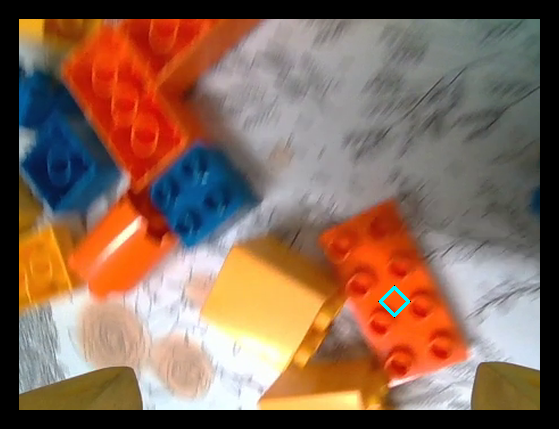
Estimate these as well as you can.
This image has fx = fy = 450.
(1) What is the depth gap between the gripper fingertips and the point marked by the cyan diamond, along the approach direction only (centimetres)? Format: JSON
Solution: {"estimate_cm": 6.4}
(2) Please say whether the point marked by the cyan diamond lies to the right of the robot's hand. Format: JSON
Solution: {"estimate": true}
